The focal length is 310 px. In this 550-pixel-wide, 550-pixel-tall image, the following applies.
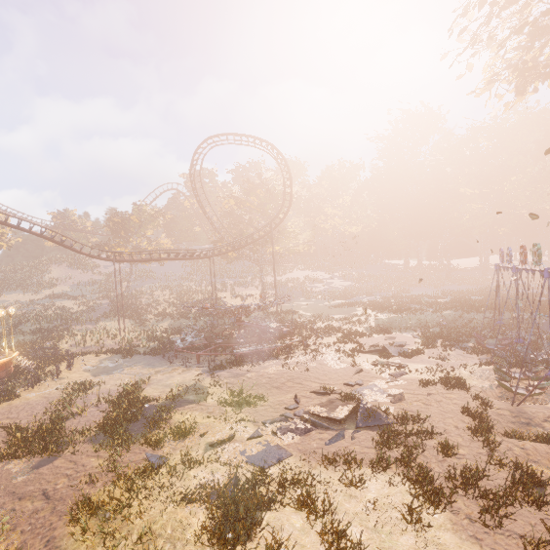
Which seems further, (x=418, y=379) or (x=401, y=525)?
(x=418, y=379)

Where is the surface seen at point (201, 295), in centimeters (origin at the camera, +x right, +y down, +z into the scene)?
(-1260, 364, 5362)

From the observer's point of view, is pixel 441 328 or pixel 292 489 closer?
pixel 292 489

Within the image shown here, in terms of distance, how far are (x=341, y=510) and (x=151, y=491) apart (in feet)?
18.6

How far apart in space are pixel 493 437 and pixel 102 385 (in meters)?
21.2

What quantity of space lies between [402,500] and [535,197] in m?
73.9

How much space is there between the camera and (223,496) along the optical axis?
29.7 feet

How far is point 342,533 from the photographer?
311 inches

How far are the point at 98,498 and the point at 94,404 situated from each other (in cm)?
910

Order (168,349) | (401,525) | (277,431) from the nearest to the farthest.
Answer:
(401,525), (277,431), (168,349)

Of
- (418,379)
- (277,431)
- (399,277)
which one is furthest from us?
(399,277)

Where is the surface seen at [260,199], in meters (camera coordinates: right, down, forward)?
(-2.14, -11.48, 47.78)

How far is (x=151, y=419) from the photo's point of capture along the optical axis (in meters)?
13.9

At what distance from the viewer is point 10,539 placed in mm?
8693

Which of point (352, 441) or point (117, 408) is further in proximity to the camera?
point (117, 408)

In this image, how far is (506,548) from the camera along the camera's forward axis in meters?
7.25

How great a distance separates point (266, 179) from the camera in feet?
178

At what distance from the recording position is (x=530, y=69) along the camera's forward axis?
21.0 m

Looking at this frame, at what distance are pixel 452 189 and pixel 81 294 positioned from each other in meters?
76.7

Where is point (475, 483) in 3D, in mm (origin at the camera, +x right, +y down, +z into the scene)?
(6043, 6283, 9246)

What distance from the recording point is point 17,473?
36.8ft

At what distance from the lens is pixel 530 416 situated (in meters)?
13.2

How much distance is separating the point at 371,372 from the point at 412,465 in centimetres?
1008
